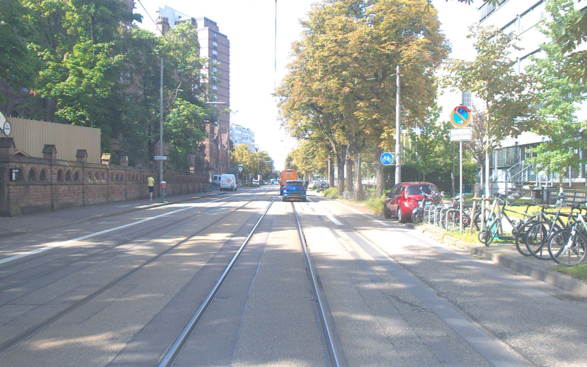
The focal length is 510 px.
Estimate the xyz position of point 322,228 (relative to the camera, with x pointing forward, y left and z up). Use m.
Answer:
(16.24, -0.95, -1.36)

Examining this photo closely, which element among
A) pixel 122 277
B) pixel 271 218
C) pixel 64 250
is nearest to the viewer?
pixel 122 277

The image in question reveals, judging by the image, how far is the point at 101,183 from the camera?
2905 centimetres

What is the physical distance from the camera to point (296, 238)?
13.3 m

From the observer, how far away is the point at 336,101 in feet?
116

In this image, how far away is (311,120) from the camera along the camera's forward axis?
2093 inches

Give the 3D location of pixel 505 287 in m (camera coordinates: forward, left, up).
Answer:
(7.65, -3.22, -1.50)

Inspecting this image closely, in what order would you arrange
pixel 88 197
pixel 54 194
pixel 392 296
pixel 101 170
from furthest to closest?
pixel 101 170
pixel 88 197
pixel 54 194
pixel 392 296

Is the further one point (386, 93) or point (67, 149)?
point (67, 149)

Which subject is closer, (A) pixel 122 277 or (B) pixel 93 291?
(B) pixel 93 291

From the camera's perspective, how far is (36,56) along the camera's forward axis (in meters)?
24.0

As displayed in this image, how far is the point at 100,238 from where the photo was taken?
13.5 metres

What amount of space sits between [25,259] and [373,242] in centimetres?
784

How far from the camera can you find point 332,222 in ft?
61.0

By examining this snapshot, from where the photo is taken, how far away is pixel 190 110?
47467mm

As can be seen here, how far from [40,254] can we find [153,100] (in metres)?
40.5

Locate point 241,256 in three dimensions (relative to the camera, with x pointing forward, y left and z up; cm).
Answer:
(1013, 104, -139)

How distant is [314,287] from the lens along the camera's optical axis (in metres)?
7.25

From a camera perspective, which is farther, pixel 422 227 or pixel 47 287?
pixel 422 227

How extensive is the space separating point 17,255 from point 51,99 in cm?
3162

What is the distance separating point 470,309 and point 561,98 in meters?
20.3

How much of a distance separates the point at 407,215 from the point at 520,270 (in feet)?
33.5

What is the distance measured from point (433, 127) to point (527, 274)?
3208 cm
